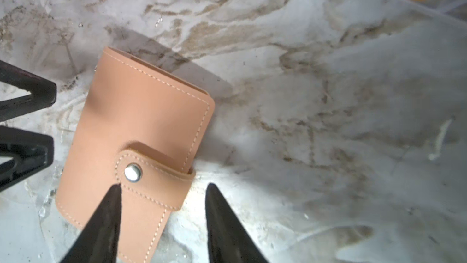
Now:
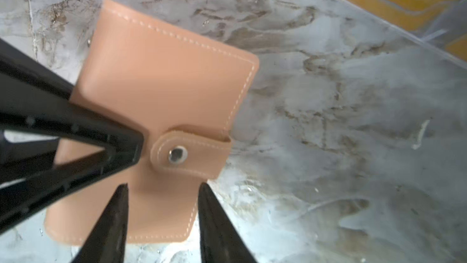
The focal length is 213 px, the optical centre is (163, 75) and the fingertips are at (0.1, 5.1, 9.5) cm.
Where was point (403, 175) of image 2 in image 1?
[417, 194]
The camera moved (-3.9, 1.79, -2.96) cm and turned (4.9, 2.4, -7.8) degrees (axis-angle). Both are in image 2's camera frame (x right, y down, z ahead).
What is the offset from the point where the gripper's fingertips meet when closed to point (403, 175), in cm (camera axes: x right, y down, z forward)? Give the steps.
In image 1: (417, 194)
Lens distortion: small
With the camera's turn undone = (417, 194) rotated by (-4.9, -2.4, 7.8) degrees = (391, 247)
Shift in y = 247 - 175 = 72 px
Pixels from centre = 247 - 75 = 172 px
Depth = (focal length · move down - pixels from centre · move ahead) / shift = (213 · 1.79 - 172 · (-2.96)) / 72 = (381.27 - (-509.12)) / 72 = 890.39 / 72 = 12.4 cm
Right of the camera ≈ 14.1 cm
Down from the camera ≈ 5.5 cm
Offset = (right, down, depth) - fingertips = (14.1, 5.5, 12.4) - (0.1, 5.1, 9.5) = (14.0, 0.4, 2.9) cm
Between the fingers? no
